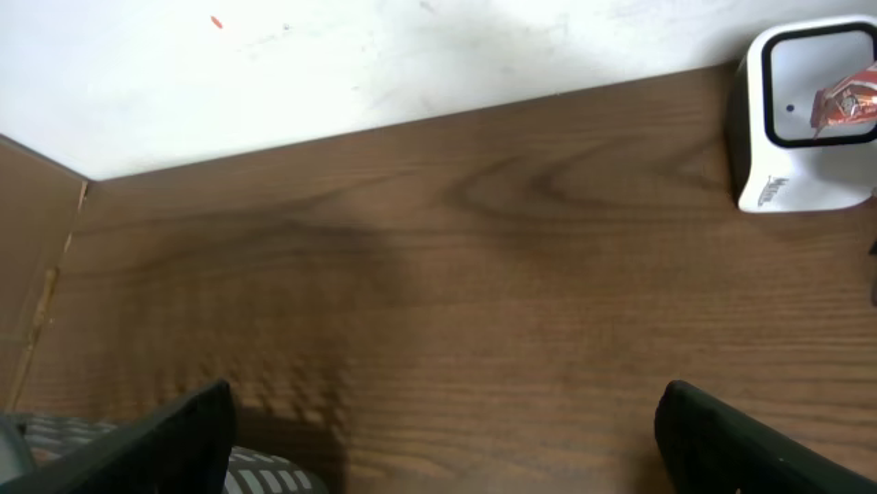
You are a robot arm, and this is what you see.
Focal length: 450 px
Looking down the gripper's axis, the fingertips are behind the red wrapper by 0.236 m.
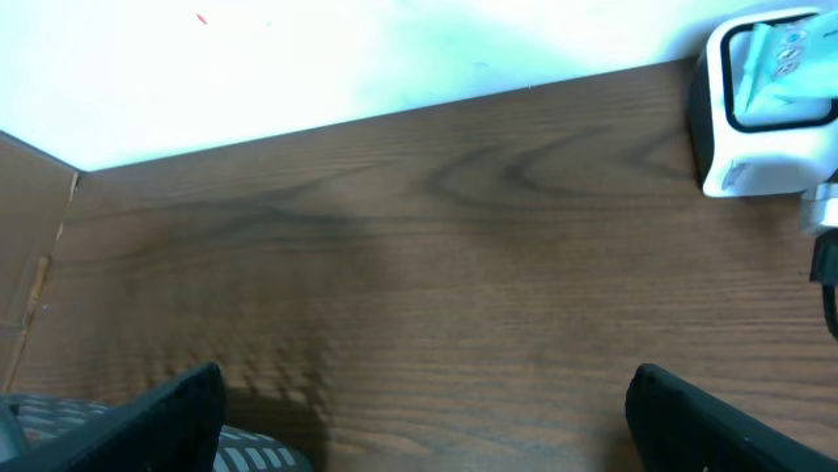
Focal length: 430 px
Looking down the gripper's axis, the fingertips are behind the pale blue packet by 0.265 m.
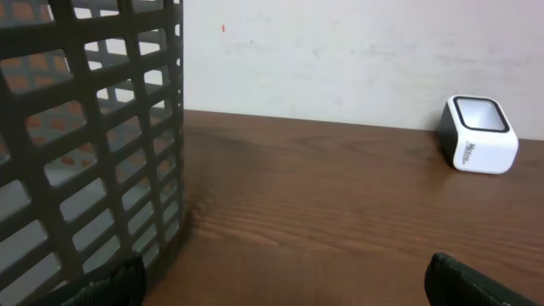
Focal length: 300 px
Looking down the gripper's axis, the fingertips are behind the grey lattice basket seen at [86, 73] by 0.071 m.
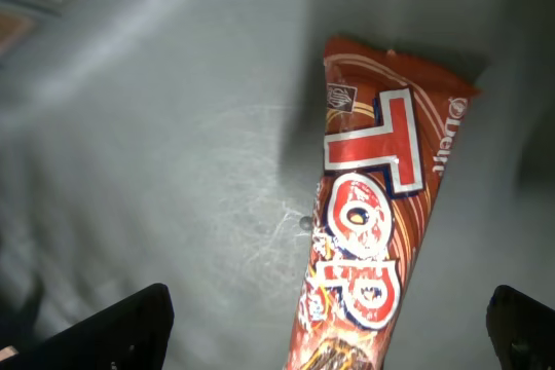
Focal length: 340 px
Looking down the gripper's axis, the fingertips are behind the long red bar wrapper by 0.030 m.
